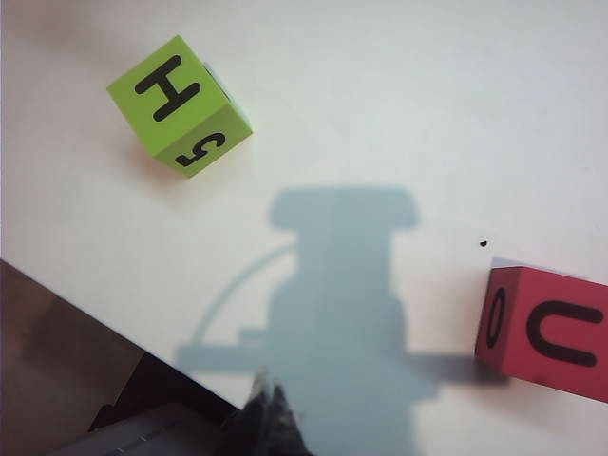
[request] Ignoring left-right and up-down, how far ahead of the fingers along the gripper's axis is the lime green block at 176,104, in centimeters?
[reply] The lime green block at 176,104 is 17 cm ahead.
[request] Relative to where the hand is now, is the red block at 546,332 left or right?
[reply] Should be right.
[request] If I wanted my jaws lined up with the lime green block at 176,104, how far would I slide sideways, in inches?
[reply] It comes to 3 in left.
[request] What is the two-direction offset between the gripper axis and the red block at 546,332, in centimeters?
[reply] You'd move 11 cm right and 6 cm down.
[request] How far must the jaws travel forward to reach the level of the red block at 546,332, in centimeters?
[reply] It's 8 cm.
